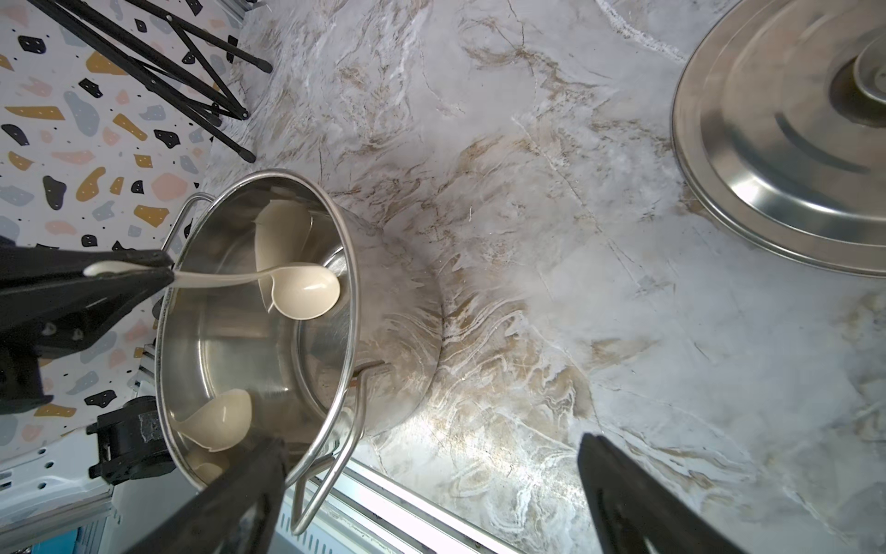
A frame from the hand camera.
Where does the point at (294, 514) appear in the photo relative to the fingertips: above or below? Below.
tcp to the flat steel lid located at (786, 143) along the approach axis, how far 0.206 m.
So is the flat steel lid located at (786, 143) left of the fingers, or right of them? Right.
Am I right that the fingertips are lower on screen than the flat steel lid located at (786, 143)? Yes.
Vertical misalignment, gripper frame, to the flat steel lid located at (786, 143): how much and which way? Up: 0.065 m.
